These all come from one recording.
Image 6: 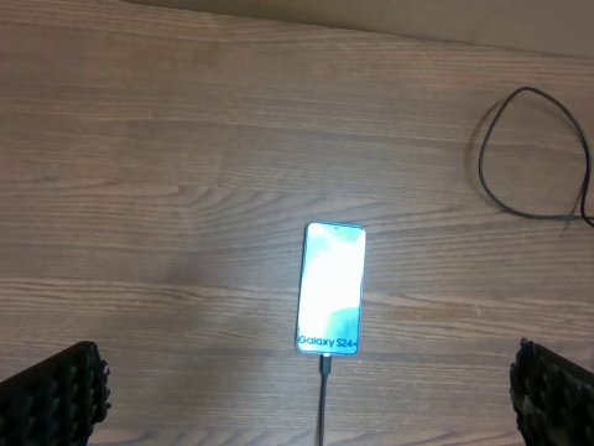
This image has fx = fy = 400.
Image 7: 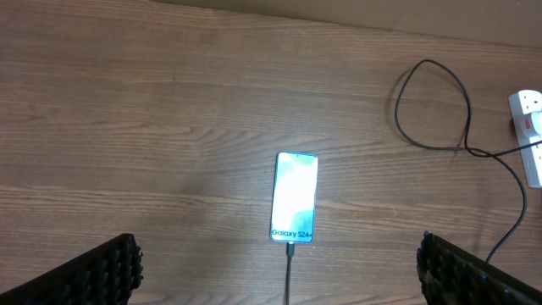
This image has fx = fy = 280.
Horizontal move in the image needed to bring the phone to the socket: right.
